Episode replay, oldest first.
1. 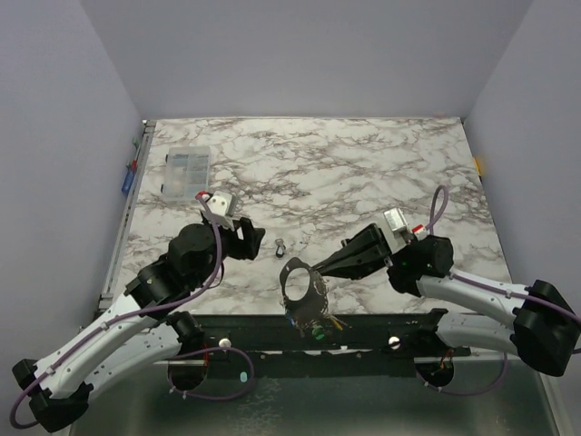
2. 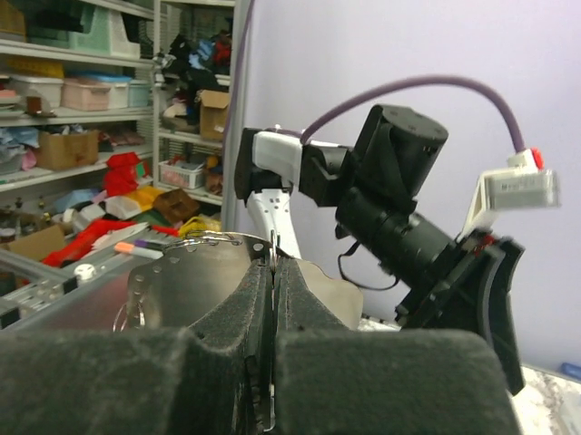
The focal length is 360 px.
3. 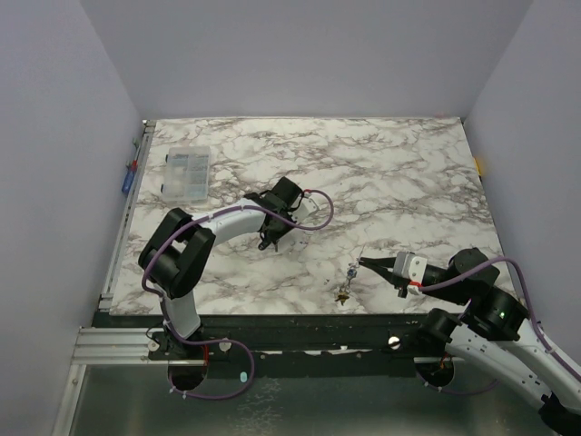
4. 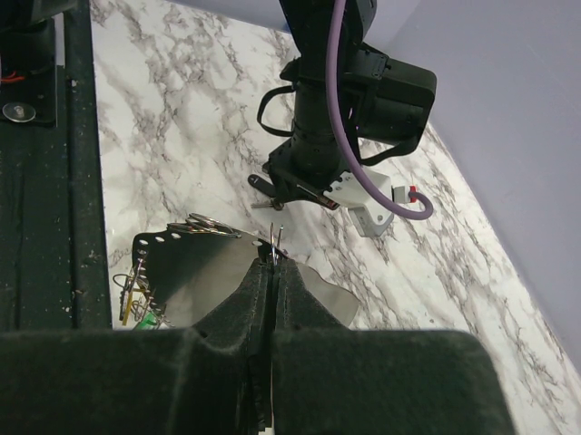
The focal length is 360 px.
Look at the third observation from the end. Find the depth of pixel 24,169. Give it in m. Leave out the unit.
1.9
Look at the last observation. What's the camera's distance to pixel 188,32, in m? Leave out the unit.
0.6
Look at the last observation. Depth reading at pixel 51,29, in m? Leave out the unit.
0.4
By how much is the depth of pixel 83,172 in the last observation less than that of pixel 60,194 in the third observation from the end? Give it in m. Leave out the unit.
1.8
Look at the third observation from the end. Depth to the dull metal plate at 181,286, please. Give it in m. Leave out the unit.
0.2
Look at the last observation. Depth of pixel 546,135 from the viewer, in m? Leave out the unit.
0.6
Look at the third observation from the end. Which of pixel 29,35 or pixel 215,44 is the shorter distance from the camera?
pixel 29,35
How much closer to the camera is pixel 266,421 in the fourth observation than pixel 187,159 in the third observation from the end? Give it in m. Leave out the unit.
2.7
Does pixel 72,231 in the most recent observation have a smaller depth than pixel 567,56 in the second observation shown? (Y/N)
Y
